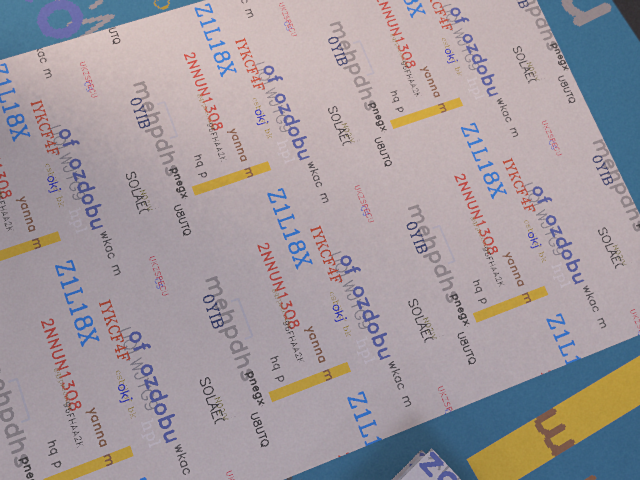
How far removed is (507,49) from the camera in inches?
16.42

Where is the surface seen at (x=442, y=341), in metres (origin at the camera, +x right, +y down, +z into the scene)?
(0.052, 0.043, 0.378)

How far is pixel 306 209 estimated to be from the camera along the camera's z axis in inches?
15.22

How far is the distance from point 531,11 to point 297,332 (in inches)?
7.49

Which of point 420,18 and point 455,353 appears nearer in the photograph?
point 455,353

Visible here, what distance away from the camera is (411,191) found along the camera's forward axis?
394 millimetres

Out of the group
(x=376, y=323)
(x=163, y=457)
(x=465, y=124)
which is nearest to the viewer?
(x=163, y=457)

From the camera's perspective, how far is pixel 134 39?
1.306 feet

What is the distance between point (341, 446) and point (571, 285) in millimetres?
123

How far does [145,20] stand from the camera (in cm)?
40.1

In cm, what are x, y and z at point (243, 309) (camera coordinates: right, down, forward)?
(-3.2, 2.9, 37.3)

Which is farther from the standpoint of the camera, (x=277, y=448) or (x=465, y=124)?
(x=465, y=124)

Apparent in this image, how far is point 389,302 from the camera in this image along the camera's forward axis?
380mm

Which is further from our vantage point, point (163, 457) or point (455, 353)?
point (455, 353)

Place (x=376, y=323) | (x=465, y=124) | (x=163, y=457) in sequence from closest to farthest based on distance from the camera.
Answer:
(x=163, y=457) < (x=376, y=323) < (x=465, y=124)

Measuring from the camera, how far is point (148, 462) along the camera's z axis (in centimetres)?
35.3

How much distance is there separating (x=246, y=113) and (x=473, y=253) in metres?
0.117

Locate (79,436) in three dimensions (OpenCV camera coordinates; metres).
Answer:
(-0.095, 0.078, 0.353)

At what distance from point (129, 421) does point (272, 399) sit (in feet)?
0.189

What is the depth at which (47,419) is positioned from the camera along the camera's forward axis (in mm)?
353

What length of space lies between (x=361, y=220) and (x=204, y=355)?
0.291ft

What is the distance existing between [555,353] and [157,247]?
0.575 ft

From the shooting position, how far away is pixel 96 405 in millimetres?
356
